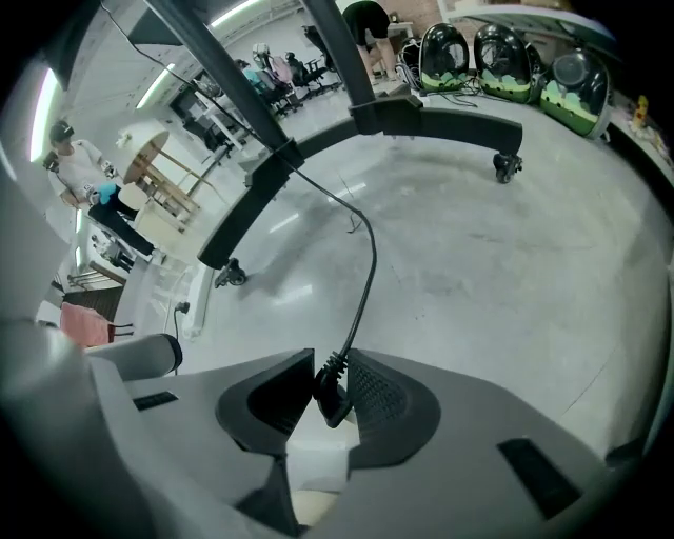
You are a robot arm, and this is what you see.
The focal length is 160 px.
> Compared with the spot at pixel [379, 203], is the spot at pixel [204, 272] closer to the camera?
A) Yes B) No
B
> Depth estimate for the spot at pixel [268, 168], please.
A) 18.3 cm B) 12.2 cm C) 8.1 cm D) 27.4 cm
D
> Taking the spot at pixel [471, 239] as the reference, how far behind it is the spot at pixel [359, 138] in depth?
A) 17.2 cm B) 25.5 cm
B
